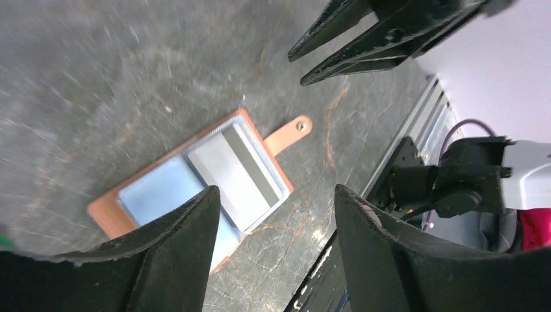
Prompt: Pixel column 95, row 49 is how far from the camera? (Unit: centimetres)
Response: Approximately 21.5 cm

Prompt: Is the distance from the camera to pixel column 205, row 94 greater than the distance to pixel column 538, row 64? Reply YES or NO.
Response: NO

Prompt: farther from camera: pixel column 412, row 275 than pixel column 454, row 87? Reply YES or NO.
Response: NO

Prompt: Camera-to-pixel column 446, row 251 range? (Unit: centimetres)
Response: Approximately 6.3 cm

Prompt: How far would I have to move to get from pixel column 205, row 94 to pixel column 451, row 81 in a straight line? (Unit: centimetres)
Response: Approximately 53.8 cm

